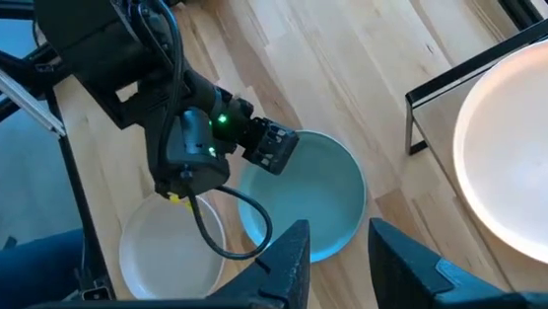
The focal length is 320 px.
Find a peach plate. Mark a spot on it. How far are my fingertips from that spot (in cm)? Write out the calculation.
Where the fingertips would meet: pixel (340, 232), depth ≈ 10.9 cm
Peach plate: pixel (540, 157), depth ≈ 27.1 cm
Forward = object depth - fingertip depth = 27.1 - 10.9 = 16.2 cm
Right of the fingertips ≈ 18.7 cm
Down from the fingertips ≈ -3.6 cm
Straight-line distance = sqrt(forward^2 + right^2 + down^2) = sqrt(16.2^2 + 18.7^2 + (-3.6)^2) = 25.0 cm
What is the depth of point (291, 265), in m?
0.071
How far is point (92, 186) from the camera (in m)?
0.565
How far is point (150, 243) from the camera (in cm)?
51.9
